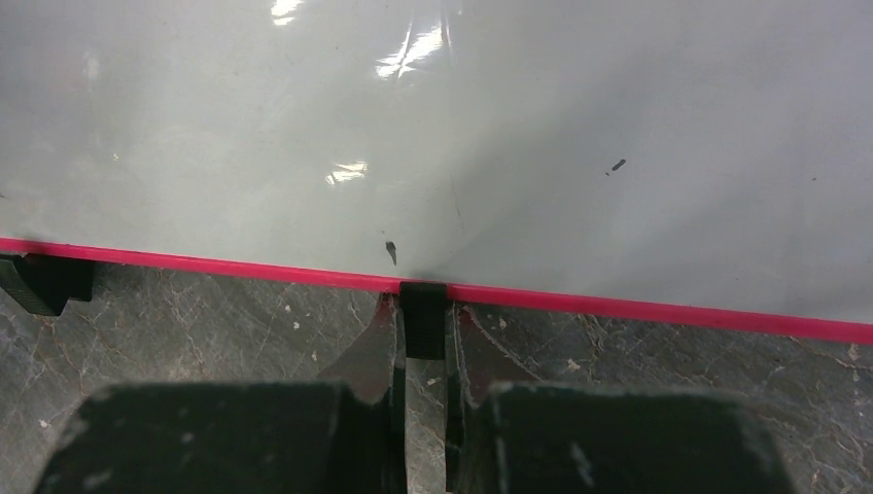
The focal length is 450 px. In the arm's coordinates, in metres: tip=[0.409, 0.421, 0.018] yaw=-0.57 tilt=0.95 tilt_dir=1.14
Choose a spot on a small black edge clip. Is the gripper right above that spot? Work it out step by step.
Small black edge clip: pixel (422, 322)
Going straight down, the gripper lands at: (429, 298)
Gap right in the image ≈ 0.006 m
Gap up in the image ≈ -0.003 m
Image right, in the arm's axes = (cos(yaw), sin(yaw)) = (cos(-0.57), sin(-0.57)) = (0.842, -0.540)
Image up, in the arm's axes = (-sin(yaw), cos(yaw)) = (0.540, 0.842)
Move = gap right · image right + gap up · image up = 0.006 · (0.842, -0.540) + (-0.003) · (0.540, 0.842) = (0.003, -0.006) m
Goal = tip + move = (0.409, 0.421) + (0.003, -0.006) = (0.412, 0.415) m
Length of the move = √(0.003² + (-0.006)²) = 0.007 m
Lined up (within 0.02 m)? 0.007 < 0.02, so yes
